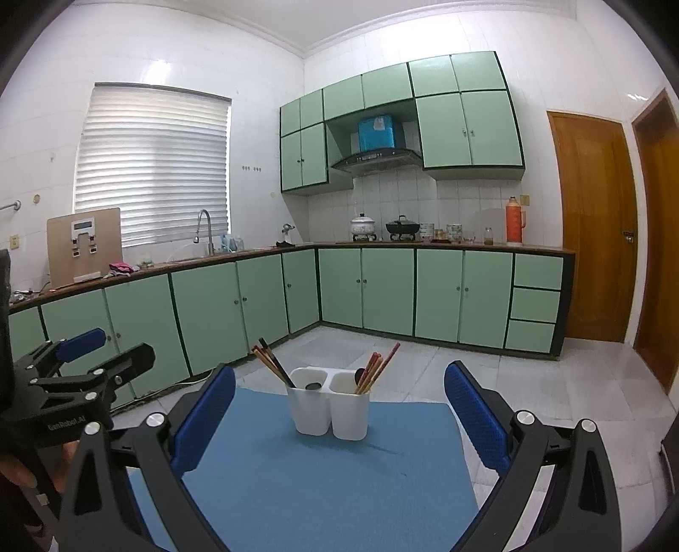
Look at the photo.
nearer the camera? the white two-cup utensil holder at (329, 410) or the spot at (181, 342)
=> The white two-cup utensil holder at (329, 410)
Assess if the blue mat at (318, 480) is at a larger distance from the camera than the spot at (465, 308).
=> No
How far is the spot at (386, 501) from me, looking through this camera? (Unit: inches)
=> 11.5in
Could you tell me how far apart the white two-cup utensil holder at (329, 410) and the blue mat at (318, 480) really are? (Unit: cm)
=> 13.6cm
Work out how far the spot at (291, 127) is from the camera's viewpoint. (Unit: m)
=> 2.402m
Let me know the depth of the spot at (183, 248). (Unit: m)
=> 1.829m
